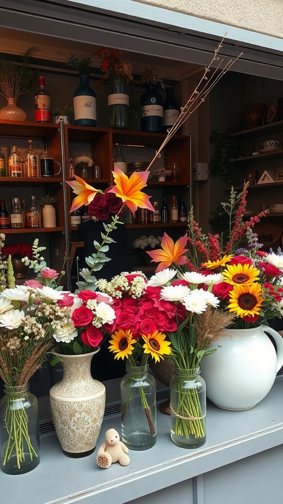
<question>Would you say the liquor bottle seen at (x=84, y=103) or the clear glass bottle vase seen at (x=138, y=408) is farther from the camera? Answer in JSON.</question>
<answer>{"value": "liquor bottle"}</answer>
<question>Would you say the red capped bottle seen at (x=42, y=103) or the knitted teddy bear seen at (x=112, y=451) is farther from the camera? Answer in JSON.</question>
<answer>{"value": "red capped bottle"}</answer>
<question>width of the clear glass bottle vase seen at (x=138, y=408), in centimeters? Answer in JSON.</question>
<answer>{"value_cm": 7.9}</answer>
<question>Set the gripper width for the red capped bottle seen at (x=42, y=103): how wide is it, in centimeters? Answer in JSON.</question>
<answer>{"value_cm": 9.8}</answer>
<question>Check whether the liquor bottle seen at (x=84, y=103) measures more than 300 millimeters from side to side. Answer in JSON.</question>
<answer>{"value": false}</answer>
